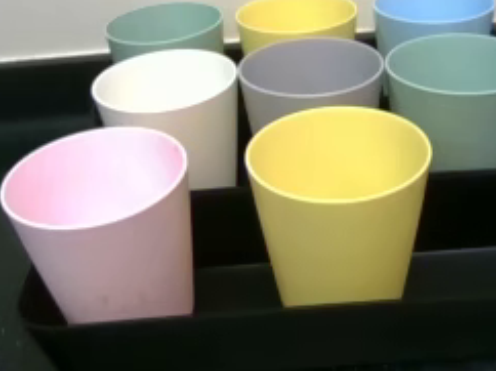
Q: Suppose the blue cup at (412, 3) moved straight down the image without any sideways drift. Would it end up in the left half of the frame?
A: no
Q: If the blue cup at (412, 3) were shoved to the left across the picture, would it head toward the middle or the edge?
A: the middle
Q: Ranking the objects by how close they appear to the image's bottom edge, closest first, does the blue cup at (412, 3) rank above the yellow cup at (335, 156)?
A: no
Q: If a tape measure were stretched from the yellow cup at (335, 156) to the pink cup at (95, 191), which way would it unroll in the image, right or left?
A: left
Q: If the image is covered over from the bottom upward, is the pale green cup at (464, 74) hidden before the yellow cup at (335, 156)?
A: no
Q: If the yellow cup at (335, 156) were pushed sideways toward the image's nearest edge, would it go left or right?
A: right
